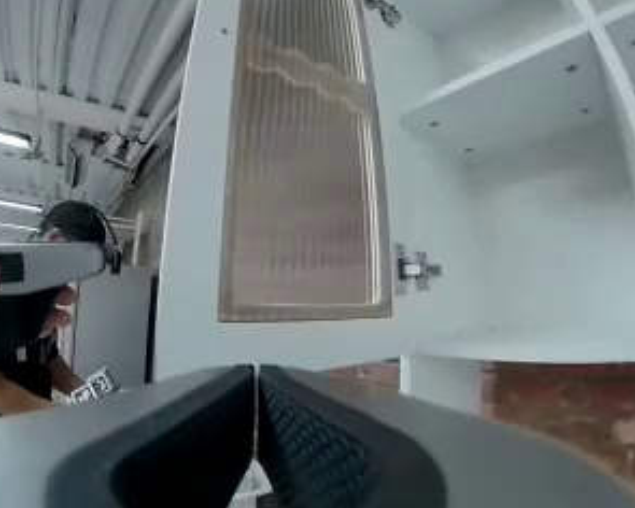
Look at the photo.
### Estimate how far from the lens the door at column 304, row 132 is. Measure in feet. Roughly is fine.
~1 foot

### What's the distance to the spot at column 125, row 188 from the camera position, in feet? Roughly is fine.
~11 feet

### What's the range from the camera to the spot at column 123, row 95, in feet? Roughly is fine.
~7 feet

